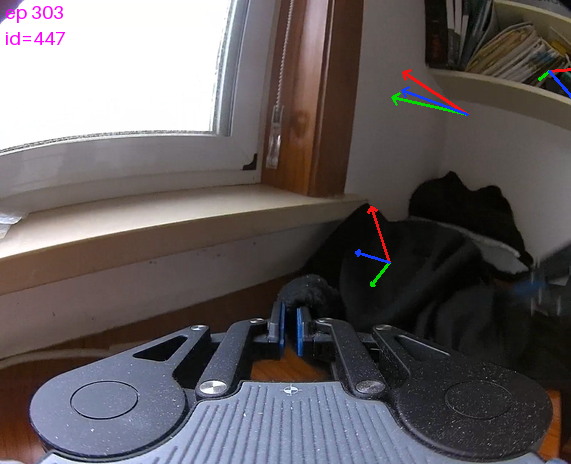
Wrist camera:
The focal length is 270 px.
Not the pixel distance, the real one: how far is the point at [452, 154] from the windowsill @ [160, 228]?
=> Roughly 895 mm.
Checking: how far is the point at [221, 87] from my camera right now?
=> Roughly 354 mm.
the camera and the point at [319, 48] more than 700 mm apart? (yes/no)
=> No.
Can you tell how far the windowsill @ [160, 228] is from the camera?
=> Roughly 209 mm.
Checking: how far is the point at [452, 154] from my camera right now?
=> Roughly 757 mm.
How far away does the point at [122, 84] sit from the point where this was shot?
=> Roughly 263 mm.
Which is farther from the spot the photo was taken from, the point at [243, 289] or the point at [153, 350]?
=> The point at [243, 289].
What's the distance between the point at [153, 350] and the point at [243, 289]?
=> Roughly 274 mm.
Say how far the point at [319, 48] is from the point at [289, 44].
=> Roughly 65 mm.
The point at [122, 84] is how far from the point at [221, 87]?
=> Roughly 153 mm.
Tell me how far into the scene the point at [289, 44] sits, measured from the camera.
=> Roughly 349 mm.
